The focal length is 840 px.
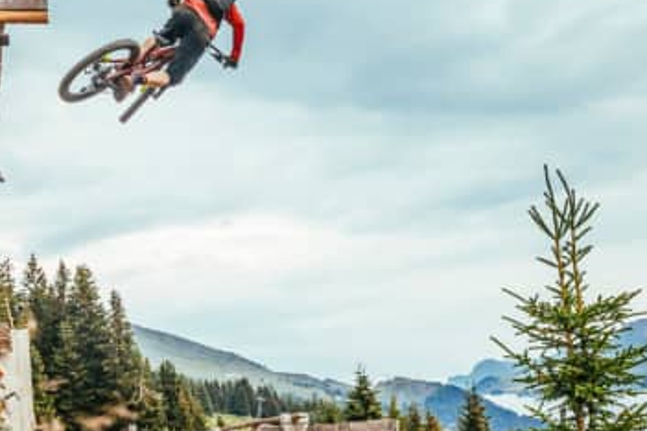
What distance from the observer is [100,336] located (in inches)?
1526

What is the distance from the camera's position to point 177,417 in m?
48.7

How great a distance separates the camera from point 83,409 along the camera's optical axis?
37254 mm

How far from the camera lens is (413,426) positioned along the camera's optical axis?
41.5 meters

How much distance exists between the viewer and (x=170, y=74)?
1061 cm

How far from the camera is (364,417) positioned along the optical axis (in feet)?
120

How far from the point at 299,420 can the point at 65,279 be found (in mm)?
43260

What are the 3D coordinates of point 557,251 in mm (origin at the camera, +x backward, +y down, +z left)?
(-7724, 325, -2066)

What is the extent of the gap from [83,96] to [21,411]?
4926 mm

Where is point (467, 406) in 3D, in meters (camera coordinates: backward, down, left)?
(-36.56, 8.18, -6.08)

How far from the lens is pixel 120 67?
10.6 metres

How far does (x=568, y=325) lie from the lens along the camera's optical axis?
7497 millimetres

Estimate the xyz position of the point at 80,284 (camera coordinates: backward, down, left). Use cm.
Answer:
(-4170, 352, 1238)

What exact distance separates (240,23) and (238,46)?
37 centimetres

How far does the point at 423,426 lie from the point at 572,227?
34.9 m

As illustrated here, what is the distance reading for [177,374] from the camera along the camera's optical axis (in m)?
53.4

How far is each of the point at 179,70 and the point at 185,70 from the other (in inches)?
2.8
